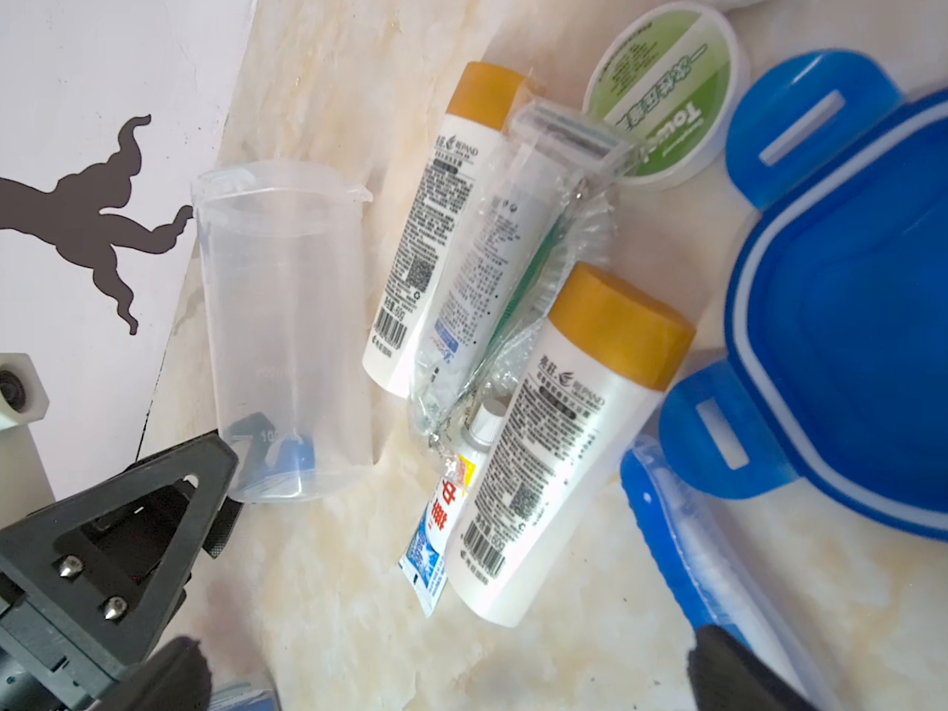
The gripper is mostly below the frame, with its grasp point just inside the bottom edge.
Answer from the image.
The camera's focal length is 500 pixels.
how far ahead of the gripper tips is the toiletry kits along its axis
Roughly 0.074 meters

Please check if the fingers are aligned to the toiletry kits within 0.02 meters. True or false?
False

